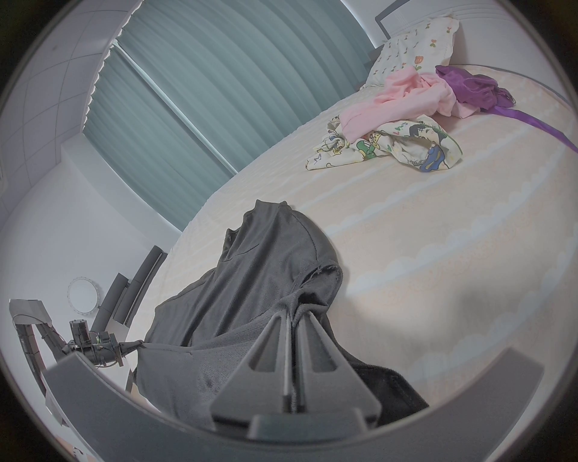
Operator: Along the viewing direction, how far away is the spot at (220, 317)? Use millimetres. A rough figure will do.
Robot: 192
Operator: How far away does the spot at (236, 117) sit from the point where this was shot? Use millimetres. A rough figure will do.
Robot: 1214
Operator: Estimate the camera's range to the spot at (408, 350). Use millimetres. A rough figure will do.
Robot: 71
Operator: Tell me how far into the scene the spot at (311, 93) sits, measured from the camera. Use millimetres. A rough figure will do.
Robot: 1064
